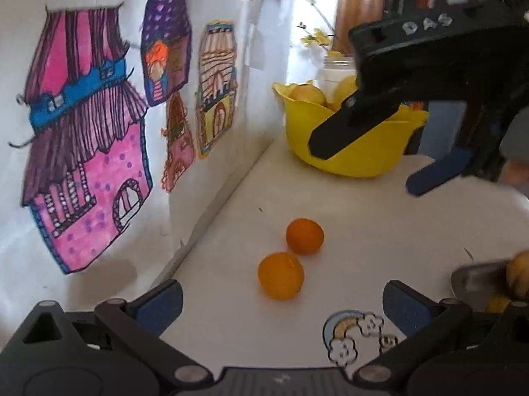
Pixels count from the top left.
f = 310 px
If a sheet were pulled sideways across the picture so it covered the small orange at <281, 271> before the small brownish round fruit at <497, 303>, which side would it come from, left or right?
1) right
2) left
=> 2
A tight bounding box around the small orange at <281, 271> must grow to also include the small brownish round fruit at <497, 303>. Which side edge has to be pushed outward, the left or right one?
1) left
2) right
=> 2
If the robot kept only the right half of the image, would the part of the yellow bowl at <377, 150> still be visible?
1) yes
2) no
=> 1
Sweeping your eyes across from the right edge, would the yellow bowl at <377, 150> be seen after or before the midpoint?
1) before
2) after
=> 1
